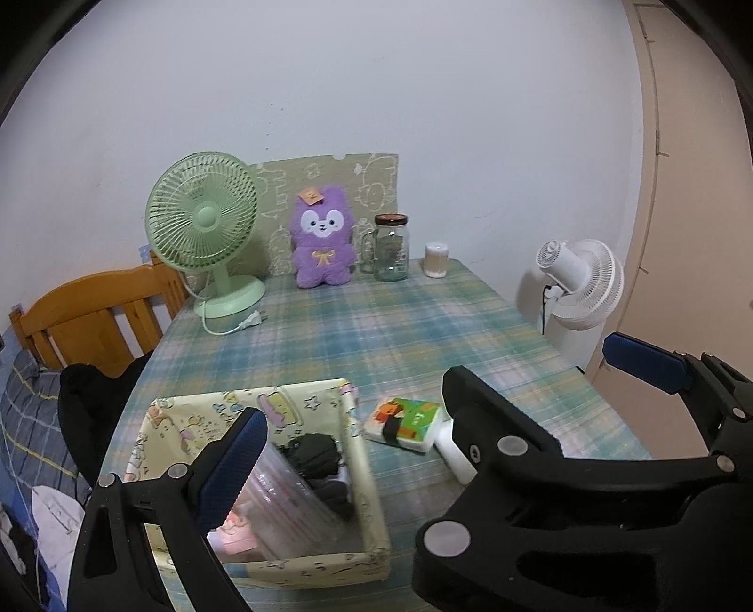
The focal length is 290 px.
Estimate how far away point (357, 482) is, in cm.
17.3
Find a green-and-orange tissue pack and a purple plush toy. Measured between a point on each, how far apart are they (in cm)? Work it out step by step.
Green-and-orange tissue pack: at (405, 422), depth ≈ 28.2 cm
Purple plush toy: at (323, 238), depth ≈ 57.8 cm
Difference across the image ≈ 31.8 cm
Depth difference = 57.8 - 28.2 = 29.6 cm
Distance = √(difference across the image² + depth difference²) = √(31.8² + 29.6²) = 43.4 cm
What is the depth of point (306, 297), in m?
0.58
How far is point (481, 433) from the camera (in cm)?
6.9
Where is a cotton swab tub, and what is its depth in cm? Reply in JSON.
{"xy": [436, 259], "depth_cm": 64.0}
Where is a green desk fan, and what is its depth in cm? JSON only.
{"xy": [207, 226], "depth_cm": 39.8}
